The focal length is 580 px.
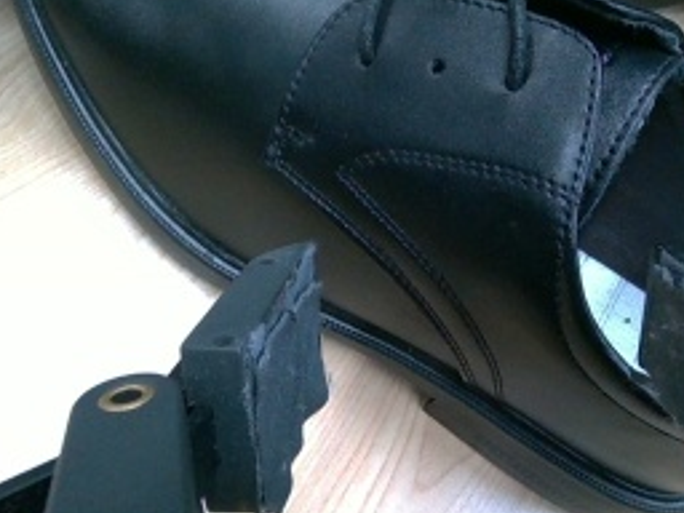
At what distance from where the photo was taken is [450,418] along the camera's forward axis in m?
0.173

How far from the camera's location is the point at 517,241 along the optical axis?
0.369 feet

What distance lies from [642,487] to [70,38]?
20.5cm

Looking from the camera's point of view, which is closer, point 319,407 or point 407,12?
point 319,407

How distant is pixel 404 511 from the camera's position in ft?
0.555

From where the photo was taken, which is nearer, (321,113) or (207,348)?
(207,348)

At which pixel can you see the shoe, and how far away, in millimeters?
(460, 199), 119 millimeters

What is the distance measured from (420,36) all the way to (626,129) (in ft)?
0.157

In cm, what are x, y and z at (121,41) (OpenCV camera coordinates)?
(-5.8, -5.7, 16.6)

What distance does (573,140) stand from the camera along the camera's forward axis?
108 mm

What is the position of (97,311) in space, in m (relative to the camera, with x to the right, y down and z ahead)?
(-0.068, 0.016, 0.175)

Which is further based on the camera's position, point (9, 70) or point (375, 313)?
point (9, 70)

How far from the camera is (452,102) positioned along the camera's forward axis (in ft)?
0.394

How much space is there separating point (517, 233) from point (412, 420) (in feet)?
0.293

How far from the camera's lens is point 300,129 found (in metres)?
0.138

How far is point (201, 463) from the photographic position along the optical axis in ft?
0.244

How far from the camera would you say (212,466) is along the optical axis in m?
0.075

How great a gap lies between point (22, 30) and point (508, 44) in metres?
0.154
